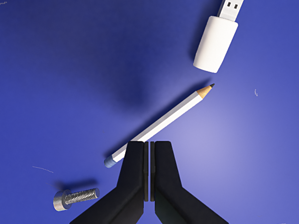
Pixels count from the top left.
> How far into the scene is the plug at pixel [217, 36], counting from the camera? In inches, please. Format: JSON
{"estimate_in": 3.6}
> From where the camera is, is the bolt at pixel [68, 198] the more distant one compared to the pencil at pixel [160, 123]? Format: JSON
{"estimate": true}
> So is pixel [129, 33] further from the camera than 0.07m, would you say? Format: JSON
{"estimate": true}
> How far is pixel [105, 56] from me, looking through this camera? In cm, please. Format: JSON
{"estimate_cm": 10.7}
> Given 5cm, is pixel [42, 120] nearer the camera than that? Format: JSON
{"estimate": false}
